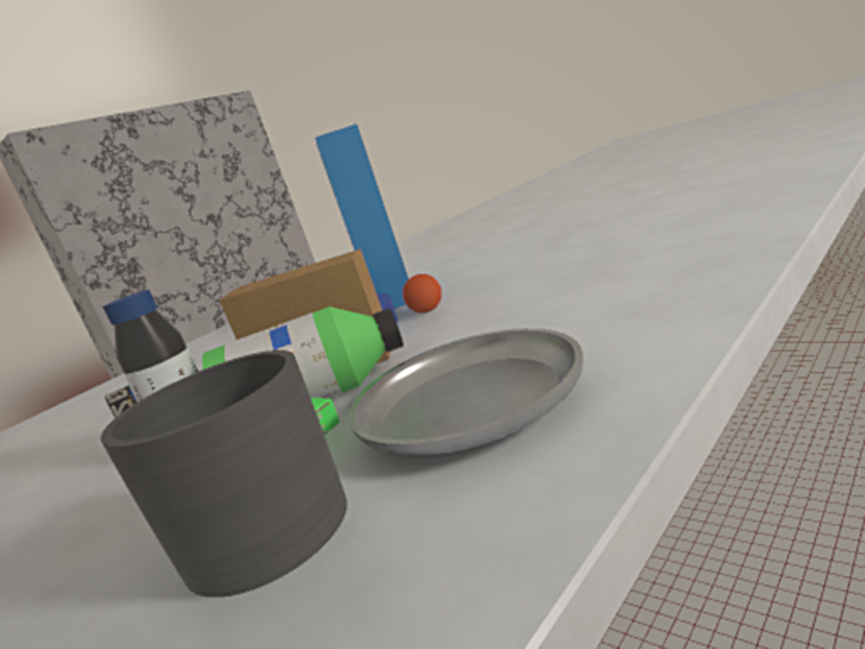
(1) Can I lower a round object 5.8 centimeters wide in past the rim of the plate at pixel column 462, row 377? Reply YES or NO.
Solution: YES
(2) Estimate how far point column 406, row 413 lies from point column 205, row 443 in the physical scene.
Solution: 14.3 centimeters
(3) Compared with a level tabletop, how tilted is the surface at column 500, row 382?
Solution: 0°
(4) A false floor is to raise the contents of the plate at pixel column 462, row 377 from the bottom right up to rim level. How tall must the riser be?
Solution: 1.3 centimeters
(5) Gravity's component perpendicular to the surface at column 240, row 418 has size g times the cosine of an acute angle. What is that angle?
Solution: 90°
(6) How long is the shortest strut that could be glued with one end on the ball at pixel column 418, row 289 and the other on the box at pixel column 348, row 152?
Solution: 3.6 centimeters
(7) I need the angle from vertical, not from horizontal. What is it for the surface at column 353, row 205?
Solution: 0°
